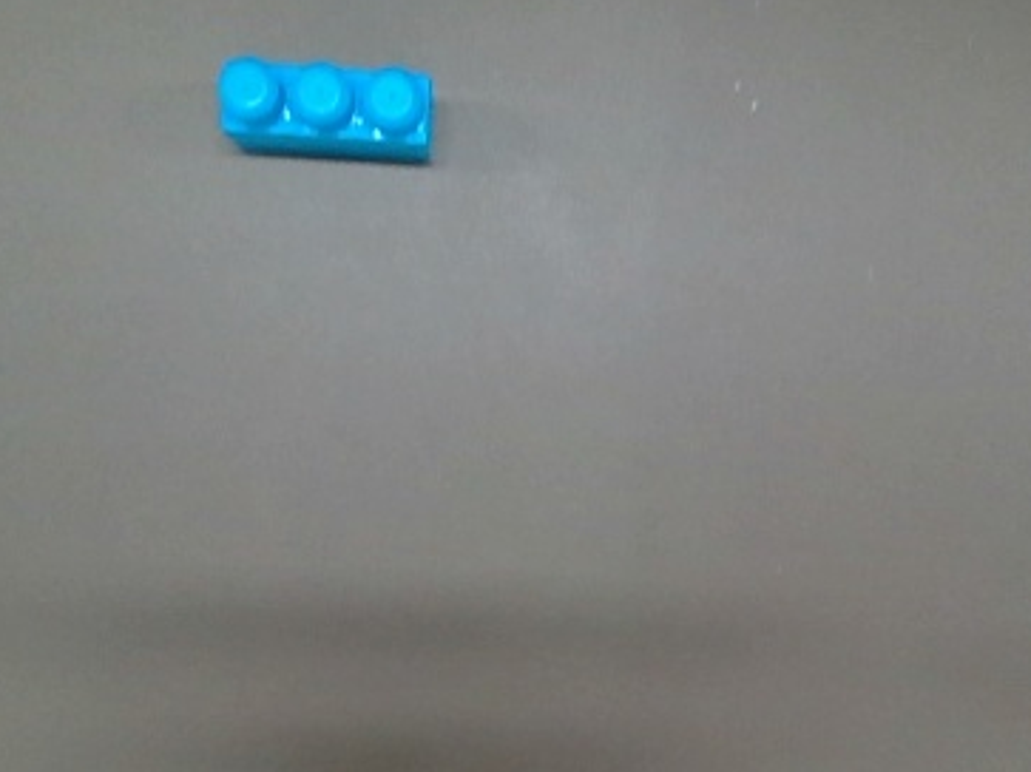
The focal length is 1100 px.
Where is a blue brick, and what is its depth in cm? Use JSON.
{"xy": [291, 112], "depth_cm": 49.0}
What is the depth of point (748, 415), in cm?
56.6
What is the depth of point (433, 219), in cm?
54.4
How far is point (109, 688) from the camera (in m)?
0.564
